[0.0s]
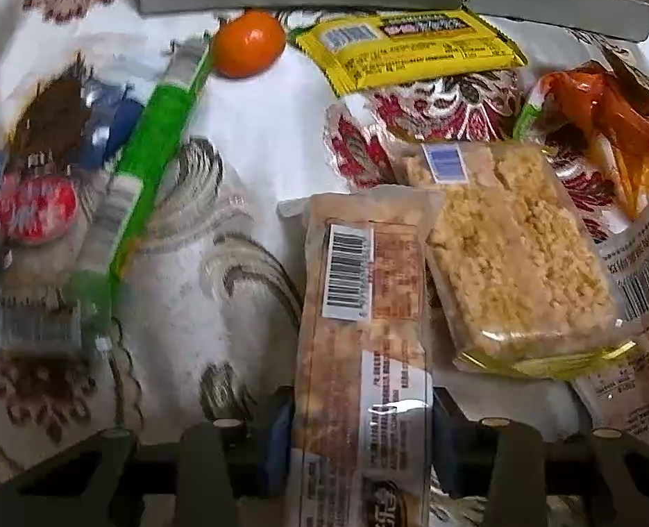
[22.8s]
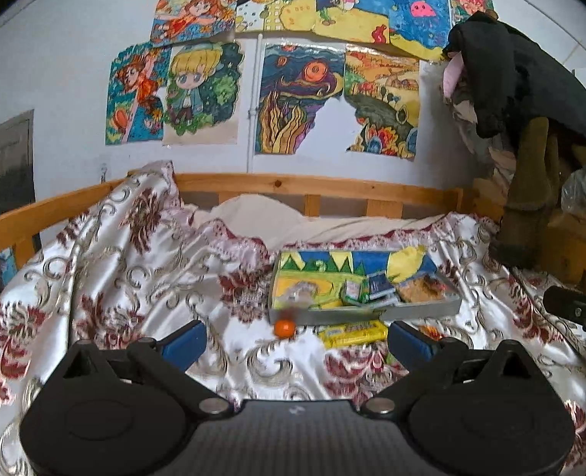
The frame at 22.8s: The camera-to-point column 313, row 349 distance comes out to 0.384 m.
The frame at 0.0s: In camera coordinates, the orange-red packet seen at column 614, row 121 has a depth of 0.210 m.
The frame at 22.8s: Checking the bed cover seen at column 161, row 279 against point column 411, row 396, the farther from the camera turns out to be the bed cover seen at column 161, row 279.
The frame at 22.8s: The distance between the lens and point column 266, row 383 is 0.322 m.
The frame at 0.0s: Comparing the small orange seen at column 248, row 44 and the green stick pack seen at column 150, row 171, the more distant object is the small orange.
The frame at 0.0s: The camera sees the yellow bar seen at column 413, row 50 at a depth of 0.225 m.
